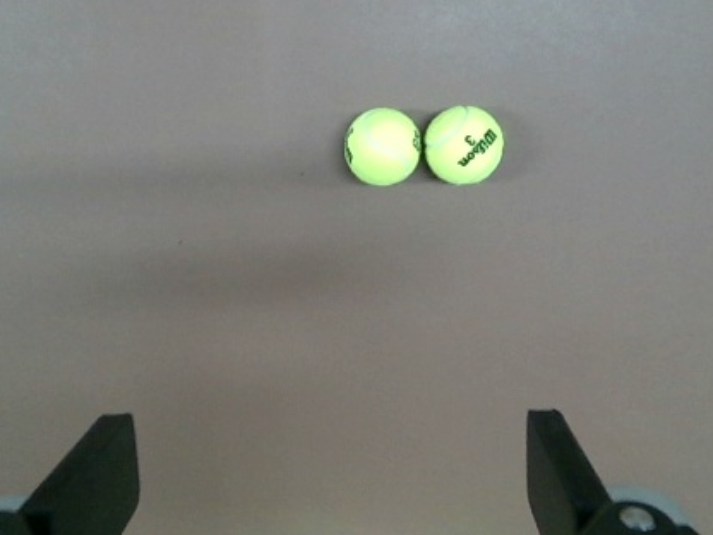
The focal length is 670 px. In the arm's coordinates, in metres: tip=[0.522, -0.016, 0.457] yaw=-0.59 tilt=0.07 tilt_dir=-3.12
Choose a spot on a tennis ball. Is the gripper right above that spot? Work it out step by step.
Tennis ball: pixel (381, 138)
Where the gripper would land: (387, 176)
Error right in the image ≈ -0.004 m
Error up in the image ≈ 0.033 m
Image right, in the arm's axes = (cos(yaw), sin(yaw)) = (cos(-0.59), sin(-0.59)) = (0.831, -0.556)
Image up, in the arm's axes = (-sin(yaw), cos(yaw)) = (0.556, 0.831)
Move = error right × image right + error up × image up = -0.004 × (0.831, -0.556) + 0.033 × (0.556, 0.831) = (0.015, 0.030) m
Target = tip + move = (0.522, -0.016) + (0.015, 0.030) = (0.537, 0.014) m
Length of the move = √(0.015² + 0.030²) = 0.034 m
Lined up (within 0.02 m)? 0.034 ≥ 0.02, so no
